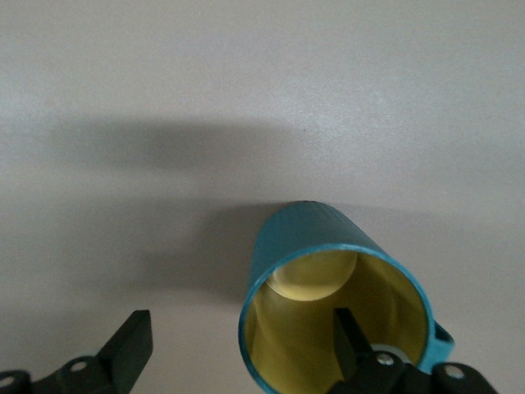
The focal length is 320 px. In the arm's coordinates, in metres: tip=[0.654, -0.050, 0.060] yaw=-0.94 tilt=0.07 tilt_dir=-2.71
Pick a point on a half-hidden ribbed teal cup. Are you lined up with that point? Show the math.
Half-hidden ribbed teal cup: pixel (328, 272)
Spot straight below the gripper: (243, 313)
Error right in the picture ≈ 0.056 m
Error up in the picture ≈ -0.005 m, after correcting for the viewing angle (in raw pixels, the point is above the landing spot)
Picture right, in the arm's axes = (cos(yaw), sin(yaw)) = (cos(-0.94), sin(-0.94)) = (0.590, -0.808)
Picture up, in the arm's axes = (-sin(yaw), cos(yaw)) = (0.808, 0.590)
Move = error right · picture right + error up · picture up = 0.056 · (0.590, -0.808) + (-0.005) · (0.808, 0.590) = (0.029, -0.048) m
New position = tip + move = (0.654, -0.050) + (0.029, -0.048) = (0.683, -0.098) m
Length of the move = √(0.029² + (-0.048)²) = 0.056 m
Lined up (within 0.02 m)? 0.056 ≥ 0.02, so no
